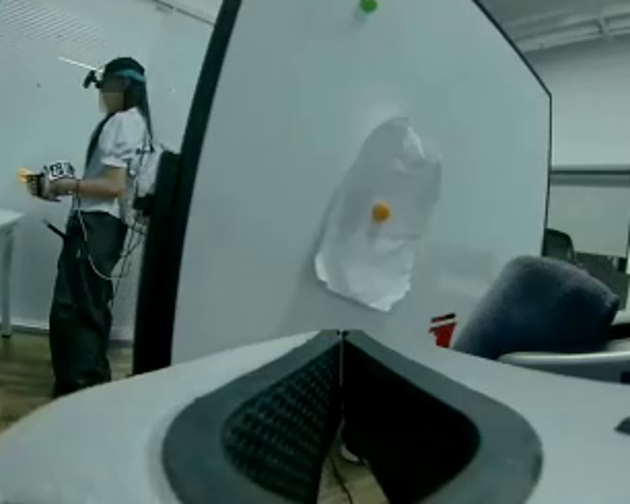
> Tell me the distance between the camera and the spot at column 305, row 138.
1: 38 cm
2: 54 cm
3: 26 cm
4: 78 cm
1
> Give me the direct distance from the spot at column 579, row 346 to the spot at column 466, row 241.
1: 27 cm
2: 55 cm
2
> quick q: the spot at column 155, row 19 under 100 cm from the cam?
1: Yes
2: No
2
> From where the camera sits, does the spot at column 328, row 167 lie nearer than the spot at column 466, row 241?
1: No
2: Yes
2
> From the spot at column 624, row 153, how far is the spot at column 575, row 31?
1: 101 cm
2: 180 cm
1
